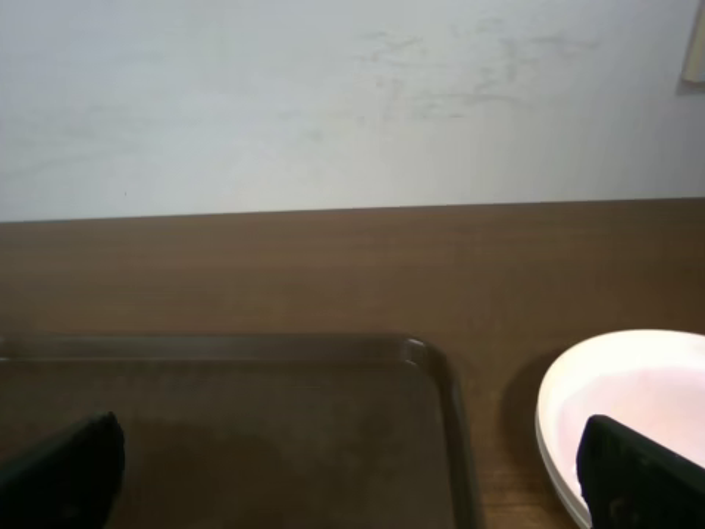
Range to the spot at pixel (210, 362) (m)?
0.370m
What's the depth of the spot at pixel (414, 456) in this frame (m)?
0.285m
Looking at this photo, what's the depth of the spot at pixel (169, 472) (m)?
0.285m
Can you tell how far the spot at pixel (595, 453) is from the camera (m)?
0.089m
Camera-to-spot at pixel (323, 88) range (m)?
0.555m
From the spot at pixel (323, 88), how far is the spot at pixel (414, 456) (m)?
0.425m
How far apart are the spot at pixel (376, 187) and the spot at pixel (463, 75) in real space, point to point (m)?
0.166m
